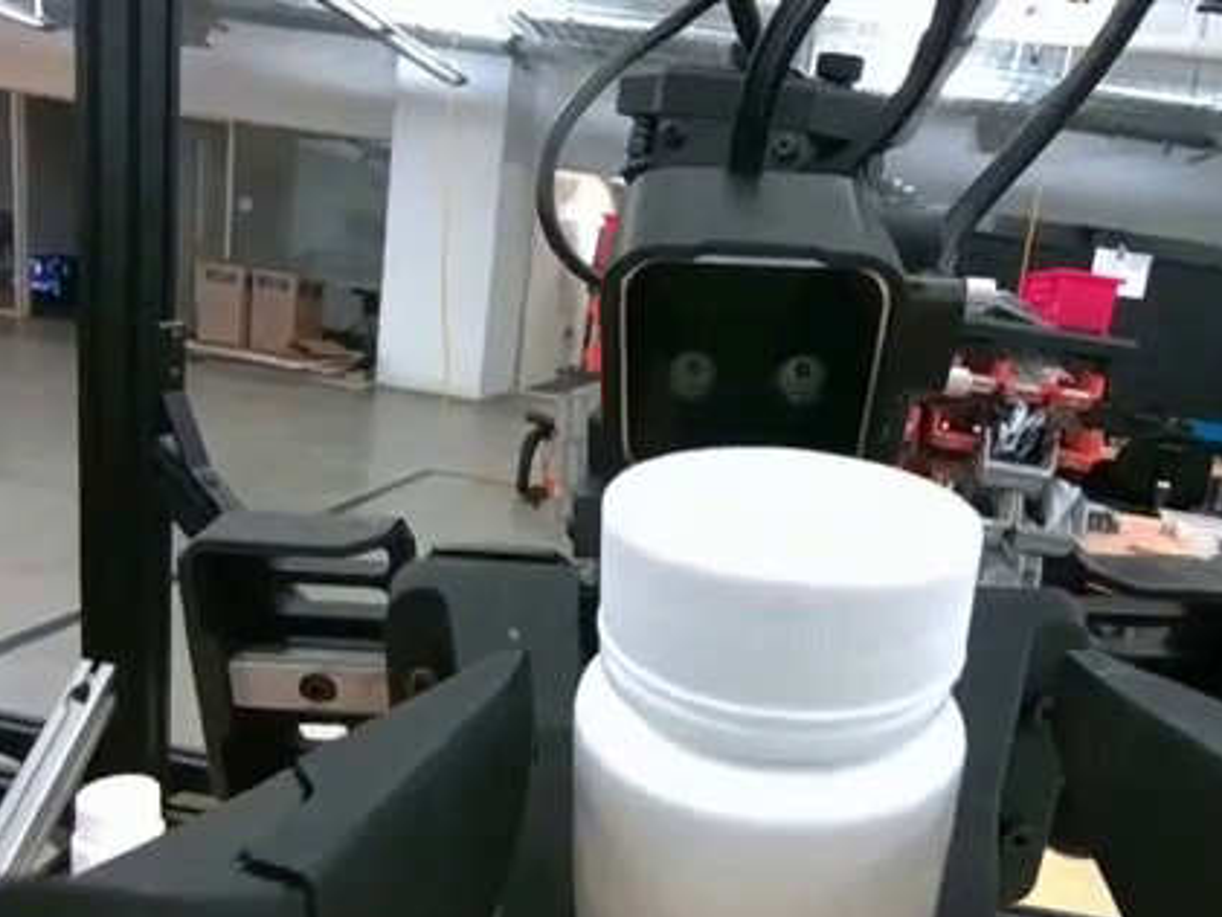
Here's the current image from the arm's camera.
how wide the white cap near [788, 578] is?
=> approximately 0.032 m
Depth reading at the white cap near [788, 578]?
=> approximately 0.075 m
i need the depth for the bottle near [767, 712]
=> approximately 0.078 m
